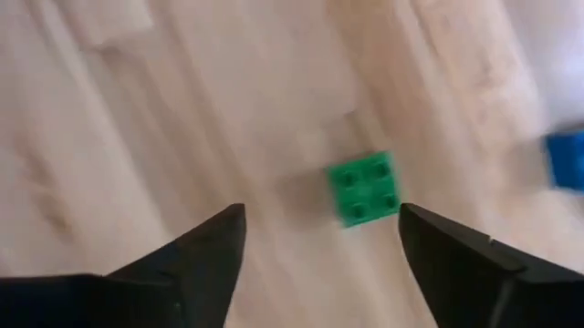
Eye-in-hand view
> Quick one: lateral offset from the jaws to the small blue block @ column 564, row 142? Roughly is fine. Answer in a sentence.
Compared with the fingertips, the small blue block @ column 564, row 142 sits off to the side by 5 inches to the right.
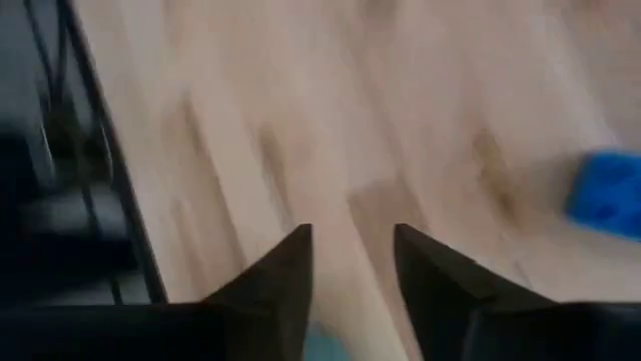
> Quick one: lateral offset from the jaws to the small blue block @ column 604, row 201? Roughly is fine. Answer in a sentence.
Compared with the fingertips, the small blue block @ column 604, row 201 sits off to the side by 5 inches to the right.
